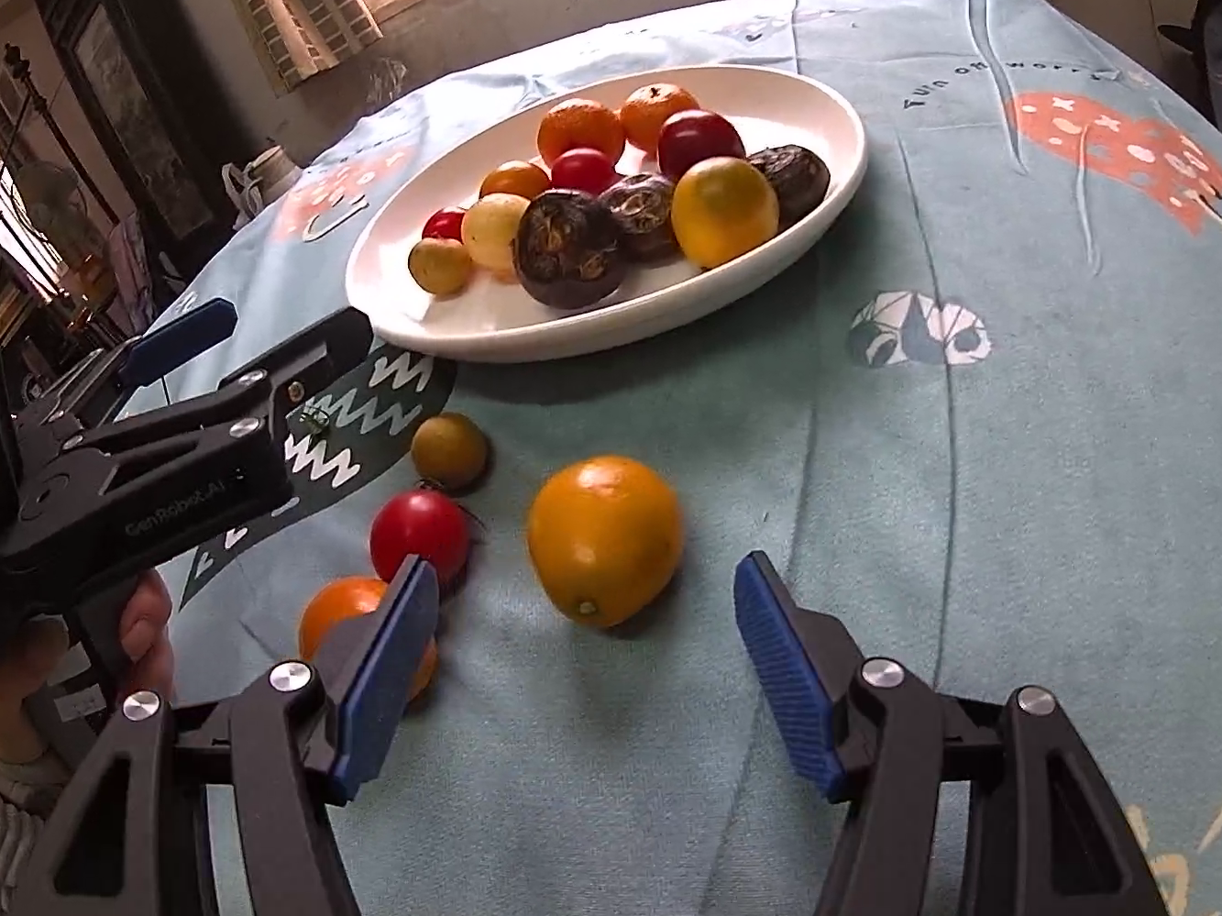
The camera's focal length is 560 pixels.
Operator: Suppose each object is pasted where the other one was. Is the large orange fruit near (605, 526) now to the right or left of the red tomato near (416, 523)?
Robot: left
Operator: If you push the red tomato near (416, 523) toward the centre of the photo, on which side of it are you, right or left?
Robot: left
